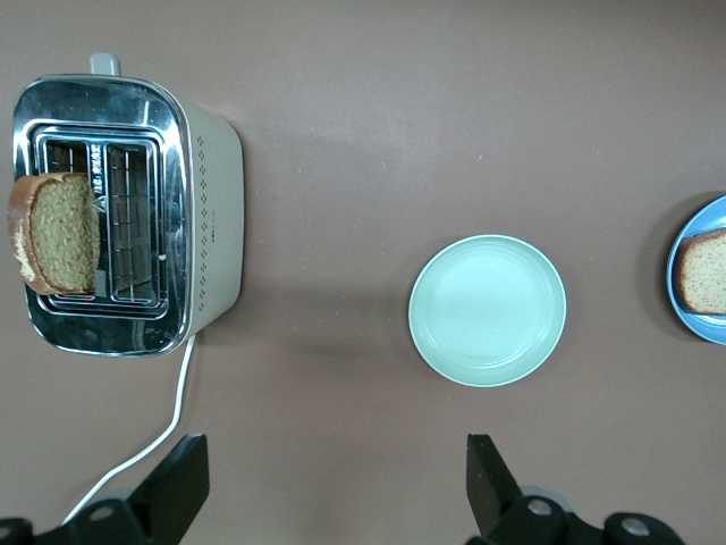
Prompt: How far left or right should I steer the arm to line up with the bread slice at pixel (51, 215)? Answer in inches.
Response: Approximately 9.8in to the left.

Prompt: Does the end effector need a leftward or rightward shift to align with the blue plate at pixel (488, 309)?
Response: Right, as far as I can tell.

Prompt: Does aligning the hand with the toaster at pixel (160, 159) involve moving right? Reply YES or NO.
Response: NO.

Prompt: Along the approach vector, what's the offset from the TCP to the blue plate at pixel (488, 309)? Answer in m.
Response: Approx. 0.408m.

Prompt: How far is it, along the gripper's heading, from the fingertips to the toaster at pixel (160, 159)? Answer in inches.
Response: Still 8.8in.

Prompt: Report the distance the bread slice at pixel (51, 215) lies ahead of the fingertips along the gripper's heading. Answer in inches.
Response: I'd say 8.0in.

